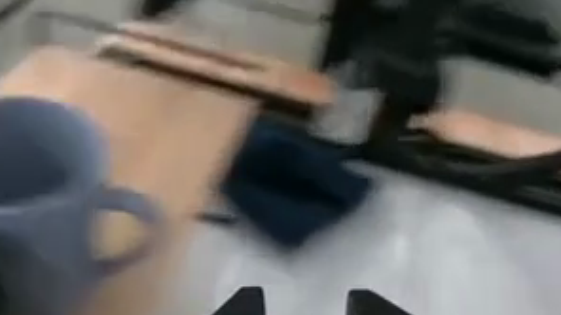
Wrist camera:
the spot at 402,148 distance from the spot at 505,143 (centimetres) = 15.3
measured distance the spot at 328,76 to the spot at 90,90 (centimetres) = 42.4
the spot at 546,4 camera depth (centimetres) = 97.5
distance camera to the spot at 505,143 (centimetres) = 78.5
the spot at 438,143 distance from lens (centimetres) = 74.9
